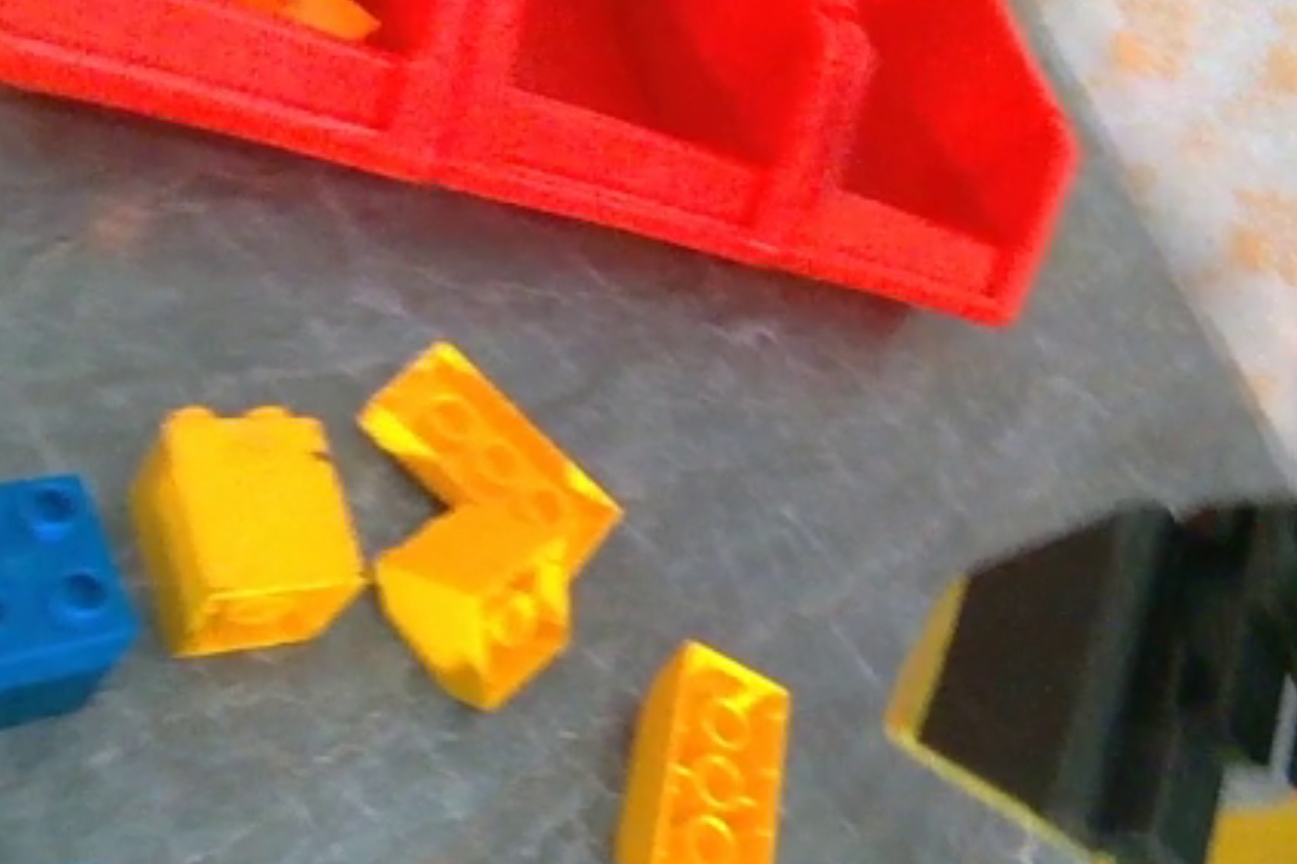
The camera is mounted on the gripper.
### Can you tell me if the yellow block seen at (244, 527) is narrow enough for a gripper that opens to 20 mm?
no

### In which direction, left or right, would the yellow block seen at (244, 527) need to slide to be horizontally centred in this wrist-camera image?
right

